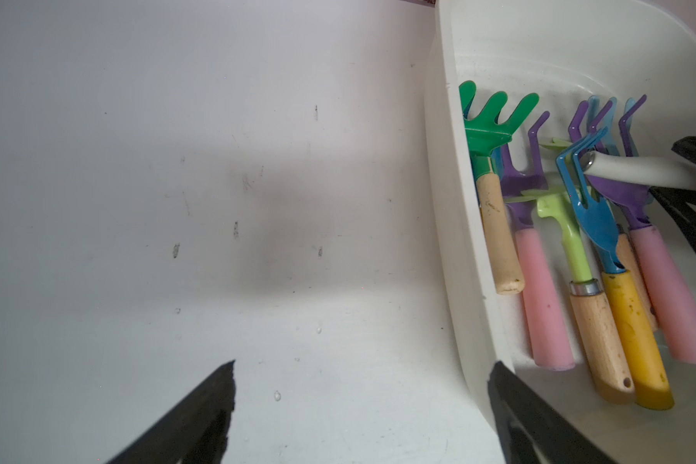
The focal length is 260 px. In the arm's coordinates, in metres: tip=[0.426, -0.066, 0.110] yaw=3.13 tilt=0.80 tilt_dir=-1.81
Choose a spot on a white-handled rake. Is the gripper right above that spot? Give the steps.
White-handled rake: at (638, 170)
Where the gripper would land: (332, 346)
Gap right in the picture ≈ 0.235 m
Gap up in the picture ≈ 0.121 m
Picture right, in the arm's axes = (cos(yaw), sin(yaw)) = (cos(3.13), sin(3.13)) = (-1.000, 0.012)
Picture up, in the arm's axes = (-sin(yaw), cos(yaw)) = (-0.012, -1.000)
Move = gap right · picture right + gap up · picture up = 0.235 · (-1.000, 0.012) + 0.121 · (-0.012, -1.000) = (-0.236, -0.118) m
Target = tip + move = (0.426, -0.066) + (-0.236, -0.118) = (0.190, -0.184) m
Length of the move = √((-0.236)² + (-0.118)²) = 0.264 m
Lined up (within 0.02 m)? 0.264 ≥ 0.02, so no
